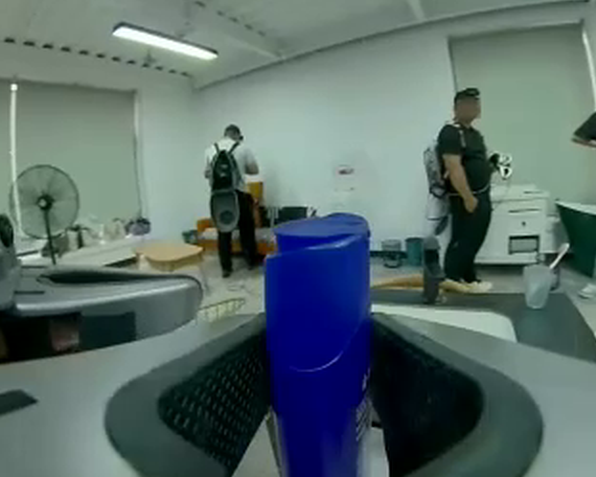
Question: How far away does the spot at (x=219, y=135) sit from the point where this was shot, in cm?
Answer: 427.9 centimetres.

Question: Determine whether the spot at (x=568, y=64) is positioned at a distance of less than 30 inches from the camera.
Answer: Nope.

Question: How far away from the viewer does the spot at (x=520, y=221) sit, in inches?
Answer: 81.6 inches.

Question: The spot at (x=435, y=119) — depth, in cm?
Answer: 264.9 centimetres.

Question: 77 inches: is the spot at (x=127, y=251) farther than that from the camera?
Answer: Yep.

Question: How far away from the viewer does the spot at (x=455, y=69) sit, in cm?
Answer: 242.4 centimetres.

